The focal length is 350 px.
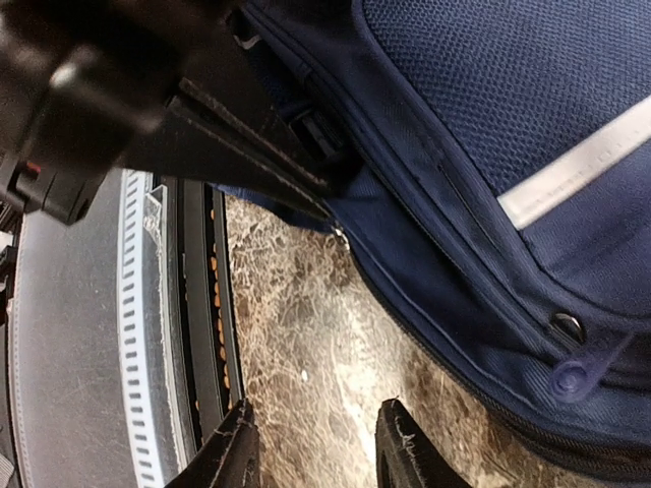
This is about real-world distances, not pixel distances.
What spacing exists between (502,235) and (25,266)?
0.60m

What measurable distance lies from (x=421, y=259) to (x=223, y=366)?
146 millimetres

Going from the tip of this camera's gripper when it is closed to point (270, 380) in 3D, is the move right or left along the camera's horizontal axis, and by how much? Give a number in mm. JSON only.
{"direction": "left", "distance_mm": 26}

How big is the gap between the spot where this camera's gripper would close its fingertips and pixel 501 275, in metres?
0.07

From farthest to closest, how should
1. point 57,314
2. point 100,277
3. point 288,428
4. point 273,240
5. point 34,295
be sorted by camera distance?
point 34,295
point 57,314
point 100,277
point 273,240
point 288,428

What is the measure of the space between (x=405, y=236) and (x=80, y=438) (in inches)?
14.08

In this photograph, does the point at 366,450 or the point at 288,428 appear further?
the point at 288,428

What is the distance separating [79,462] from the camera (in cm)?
25.1

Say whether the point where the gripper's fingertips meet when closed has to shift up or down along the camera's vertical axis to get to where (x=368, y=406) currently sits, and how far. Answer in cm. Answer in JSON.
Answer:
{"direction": "down", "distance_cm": 2.5}

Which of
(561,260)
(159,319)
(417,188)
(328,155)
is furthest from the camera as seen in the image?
(159,319)

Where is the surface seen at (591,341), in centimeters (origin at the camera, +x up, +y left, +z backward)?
(-2.8, -8.0, -7.7)

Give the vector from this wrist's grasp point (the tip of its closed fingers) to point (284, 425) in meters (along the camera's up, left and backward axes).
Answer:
(-0.046, 0.018, -0.077)

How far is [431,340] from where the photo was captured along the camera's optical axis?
0.11m

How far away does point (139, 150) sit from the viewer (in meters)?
0.08

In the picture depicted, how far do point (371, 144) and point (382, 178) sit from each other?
0.041 feet

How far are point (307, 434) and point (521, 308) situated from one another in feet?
0.41

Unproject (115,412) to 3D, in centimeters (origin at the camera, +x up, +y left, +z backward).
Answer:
(-14.0, 16.7, -23.4)

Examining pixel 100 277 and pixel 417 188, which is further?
pixel 100 277

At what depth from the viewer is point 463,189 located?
0.310 feet

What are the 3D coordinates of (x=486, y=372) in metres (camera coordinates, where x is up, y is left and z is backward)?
(-0.041, -0.054, -0.096)

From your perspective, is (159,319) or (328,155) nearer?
(328,155)

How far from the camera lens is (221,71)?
0.275ft

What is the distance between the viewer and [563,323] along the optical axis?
8.2cm

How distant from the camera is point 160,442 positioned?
0.670ft

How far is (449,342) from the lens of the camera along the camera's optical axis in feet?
0.34

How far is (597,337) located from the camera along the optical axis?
7.5 centimetres
